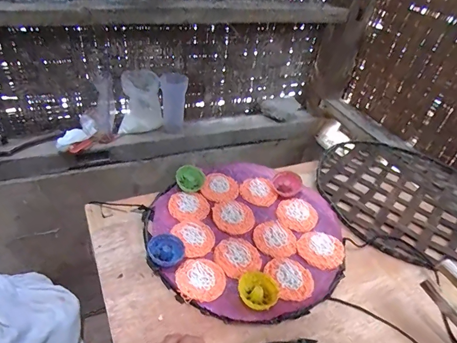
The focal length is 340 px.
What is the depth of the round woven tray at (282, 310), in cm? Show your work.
Edges: (143, 238), (340, 238)
Physical size ≈ 37.3 cm
Size in pixels = 340 - 143 = 197 px
Distance from the camera = focal length * physical size / size in pixels = 340 * 37.3 / 197 = 64.4 cm
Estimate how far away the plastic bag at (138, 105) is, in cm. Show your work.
Edges: (140, 69), (140, 133)
Physical size ≈ 19.2 cm
Size in pixels = 133 - 69 = 64 px
Distance from the camera = focal length * physical size / size in pixels = 340 * 19.2 / 64 = 102.0 cm
